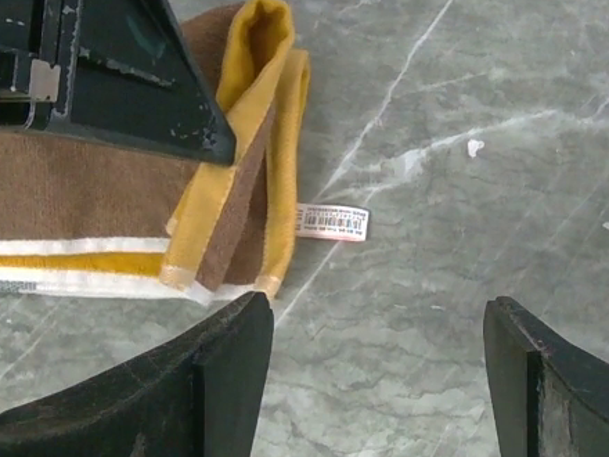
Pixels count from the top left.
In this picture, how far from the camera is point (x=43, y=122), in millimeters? Approx. 180 millimeters
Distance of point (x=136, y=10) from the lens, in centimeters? Approx. 20.3 centimeters
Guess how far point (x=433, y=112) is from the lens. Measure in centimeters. Approx. 29.4 centimeters
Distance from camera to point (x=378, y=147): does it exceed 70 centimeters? No
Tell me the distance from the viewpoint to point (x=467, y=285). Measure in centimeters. Approx. 27.4 centimeters
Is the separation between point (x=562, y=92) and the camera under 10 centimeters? No
